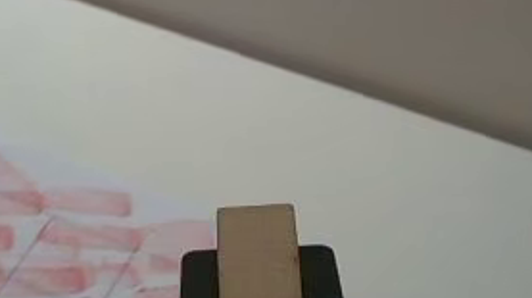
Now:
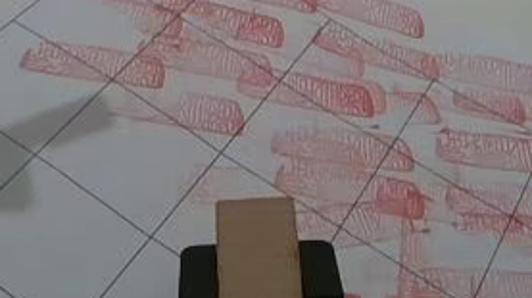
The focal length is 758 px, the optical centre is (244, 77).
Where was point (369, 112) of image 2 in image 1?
[81, 287]
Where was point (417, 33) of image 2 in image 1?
[125, 212]
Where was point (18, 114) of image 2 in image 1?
out of view
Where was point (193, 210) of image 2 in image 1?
out of view
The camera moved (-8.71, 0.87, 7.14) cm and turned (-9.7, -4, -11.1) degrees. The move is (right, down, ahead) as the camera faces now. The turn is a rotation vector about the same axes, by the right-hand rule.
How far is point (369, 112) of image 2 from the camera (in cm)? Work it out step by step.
Match in image 1: (81, 287)
Lens distortion: small
Without the rotation = (81, 287) rotated by (9.7, 4, 11.1) degrees = (116, 124)
Disparity in x = 116 - 369 = -253 px
Pixels from centre = 116 - 244 = -128 px
Depth = (focal length * move right - pixels from centre * move ahead) / disparity = (758 * (-8.71) - (-128) * 7.14) / (-253) = (-6602.18 - (-913.92)) / (-253) = -5688.26 / (-253) = 22.5 cm
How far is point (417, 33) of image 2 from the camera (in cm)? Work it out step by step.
Match in image 1: (125, 212)
Lens distortion: small
Without the rotation = (125, 212) rotated by (9.7, 4, 11.1) degrees = (169, 63)
Disparity in x = 169 - 417 = -248 px
Pixels from centre = 169 - 244 = -75 px
Depth = (focal length * move right - pixels from centre * move ahead) / disparity = (758 * (-8.71) - (-75) * 7.14) / (-248) = (-6602.18 - (-535.5)) / (-248) = -6066.68 / (-248) = 24.5 cm
